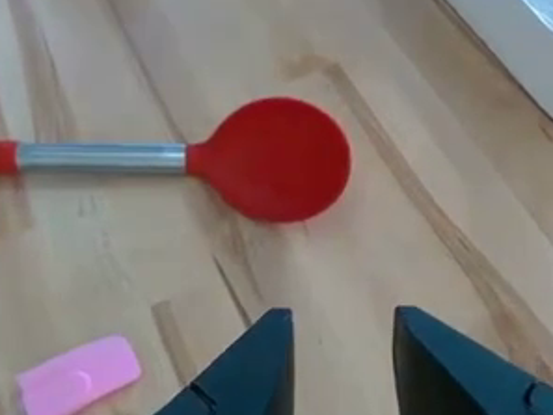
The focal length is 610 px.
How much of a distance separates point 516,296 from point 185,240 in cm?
18.8

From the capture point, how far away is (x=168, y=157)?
1.215 ft

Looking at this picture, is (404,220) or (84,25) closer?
(404,220)

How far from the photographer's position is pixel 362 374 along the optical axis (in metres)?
0.31

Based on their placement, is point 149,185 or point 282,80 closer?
point 149,185

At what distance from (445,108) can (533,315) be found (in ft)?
0.48

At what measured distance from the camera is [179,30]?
44.3 cm

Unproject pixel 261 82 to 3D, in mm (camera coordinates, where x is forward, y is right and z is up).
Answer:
(413, -10, 84)

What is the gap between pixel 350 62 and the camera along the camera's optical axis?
16.45 inches

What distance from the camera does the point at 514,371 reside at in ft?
0.25

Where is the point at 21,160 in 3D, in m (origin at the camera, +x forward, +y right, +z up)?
(0.377, -0.155, 0.028)

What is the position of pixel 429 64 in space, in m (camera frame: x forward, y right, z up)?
(0.413, 0.104, 0.097)

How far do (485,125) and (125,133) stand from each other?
0.23 meters

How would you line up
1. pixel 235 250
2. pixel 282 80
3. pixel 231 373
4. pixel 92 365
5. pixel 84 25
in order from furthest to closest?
pixel 84 25, pixel 282 80, pixel 235 250, pixel 92 365, pixel 231 373

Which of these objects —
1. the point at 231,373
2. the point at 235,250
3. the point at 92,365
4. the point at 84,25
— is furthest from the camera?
the point at 84,25

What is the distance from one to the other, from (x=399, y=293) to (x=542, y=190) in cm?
11.1

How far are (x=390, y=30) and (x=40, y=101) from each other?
0.805ft

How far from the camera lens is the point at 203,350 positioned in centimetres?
31.9

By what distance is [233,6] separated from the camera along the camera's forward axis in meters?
0.45

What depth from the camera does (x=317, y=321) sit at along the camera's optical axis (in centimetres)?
32.4

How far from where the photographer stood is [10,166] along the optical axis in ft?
1.24

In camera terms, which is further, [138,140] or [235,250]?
[138,140]

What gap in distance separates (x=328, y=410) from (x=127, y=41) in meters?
0.29
